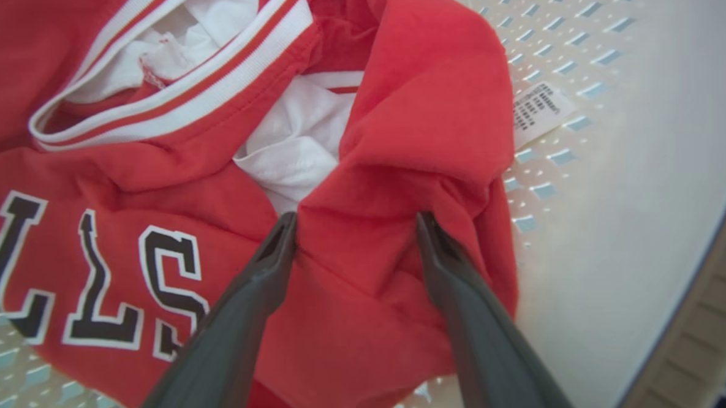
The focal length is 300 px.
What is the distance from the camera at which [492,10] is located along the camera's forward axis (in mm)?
154

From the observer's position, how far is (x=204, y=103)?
0.422 ft

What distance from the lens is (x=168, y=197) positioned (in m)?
0.139

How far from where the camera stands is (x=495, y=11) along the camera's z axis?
0.501ft

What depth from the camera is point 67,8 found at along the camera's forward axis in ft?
0.394

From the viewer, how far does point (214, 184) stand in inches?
5.53

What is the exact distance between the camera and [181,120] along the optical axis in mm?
129

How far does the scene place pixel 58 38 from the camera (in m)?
0.122

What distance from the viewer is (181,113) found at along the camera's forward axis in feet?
0.421
